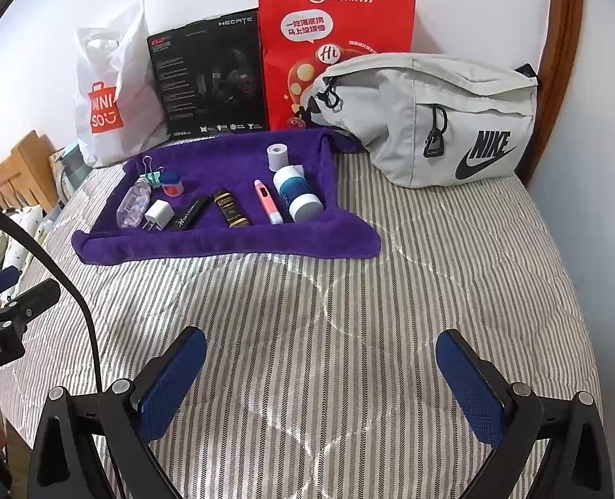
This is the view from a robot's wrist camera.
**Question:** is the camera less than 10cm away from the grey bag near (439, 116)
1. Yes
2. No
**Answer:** 2. No

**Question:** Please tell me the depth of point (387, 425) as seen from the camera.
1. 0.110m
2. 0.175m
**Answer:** 2. 0.175m

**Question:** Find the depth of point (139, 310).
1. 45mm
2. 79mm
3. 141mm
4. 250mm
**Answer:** 4. 250mm

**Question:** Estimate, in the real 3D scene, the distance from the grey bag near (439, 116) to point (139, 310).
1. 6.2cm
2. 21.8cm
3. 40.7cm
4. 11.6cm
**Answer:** 3. 40.7cm

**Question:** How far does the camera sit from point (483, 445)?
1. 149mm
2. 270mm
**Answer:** 1. 149mm

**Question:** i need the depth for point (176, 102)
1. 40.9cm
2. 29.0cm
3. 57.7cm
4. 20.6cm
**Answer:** 1. 40.9cm

